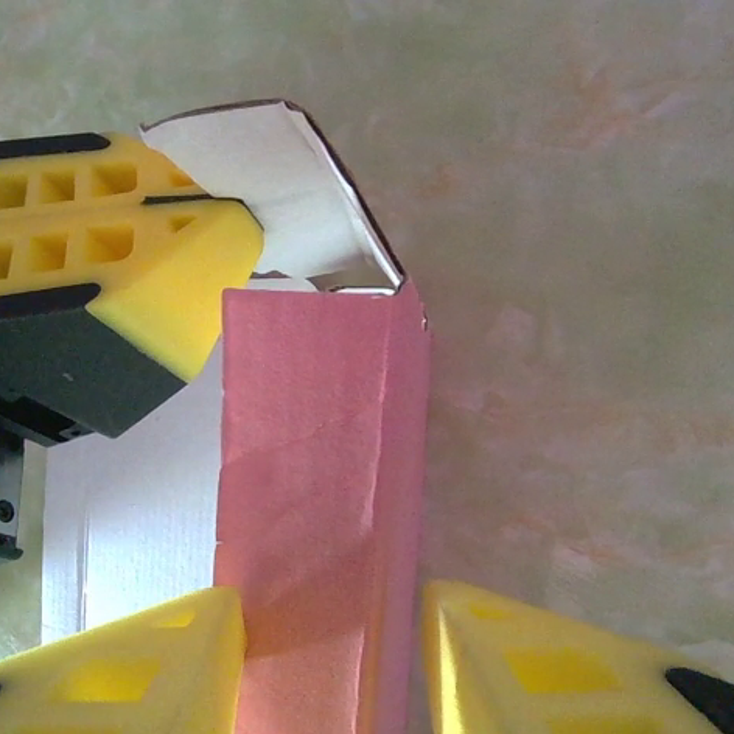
For the tool tip to get to the paper box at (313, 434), move it 0 cm to the left, 3 cm up and 1 cm forward.
The in-plane displacement between the gripper axis and the pink card at (324, 369) amounts to 0 cm to the left and 3 cm up.
